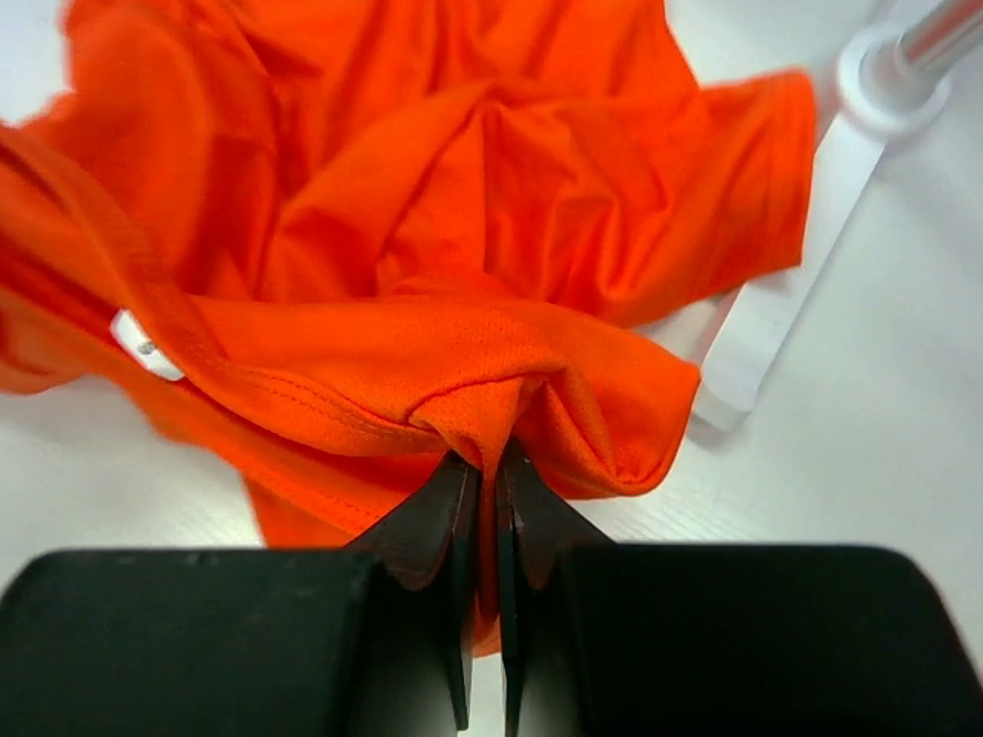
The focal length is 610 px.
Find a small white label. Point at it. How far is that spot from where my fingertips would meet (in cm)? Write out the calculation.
Where the fingertips would meet: pixel (486, 450), depth: about 14.9 cm
Small white label: pixel (125, 326), depth: about 16.7 cm
Forward = object depth - fingertip depth = 16.7 - 14.9 = 1.8 cm
Right of the fingertips: about -10.0 cm
Down from the fingertips: about -3.2 cm
Distance = sqrt(forward^2 + right^2 + down^2) = sqrt(1.8^2 + (-10.0)^2 + (-3.2)^2) = 10.7 cm
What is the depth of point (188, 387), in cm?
17.2
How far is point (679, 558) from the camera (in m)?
0.033
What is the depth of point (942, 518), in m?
0.283
